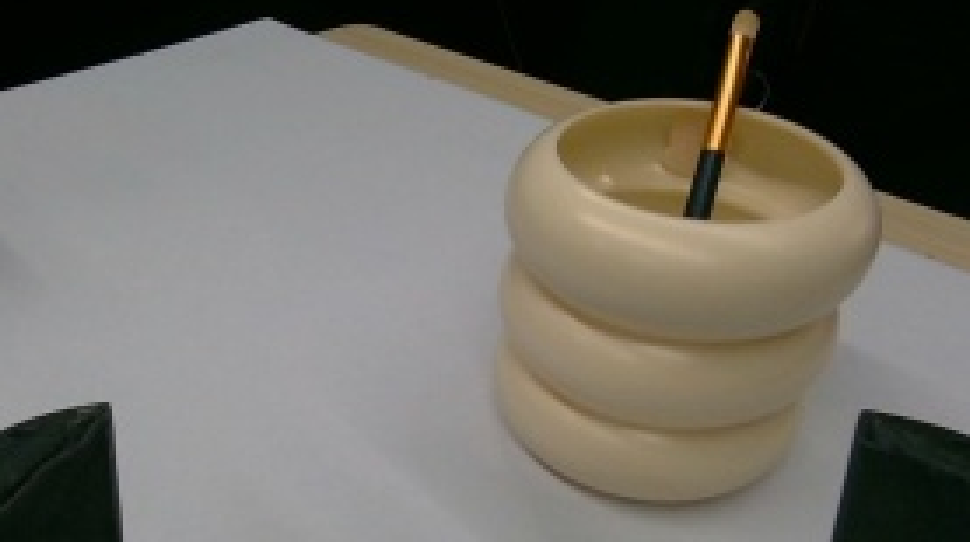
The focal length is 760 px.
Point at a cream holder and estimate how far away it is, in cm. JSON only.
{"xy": [670, 312], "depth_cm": 19.6}
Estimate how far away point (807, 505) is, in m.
0.242
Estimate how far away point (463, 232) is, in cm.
37.4
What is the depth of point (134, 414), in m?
0.286
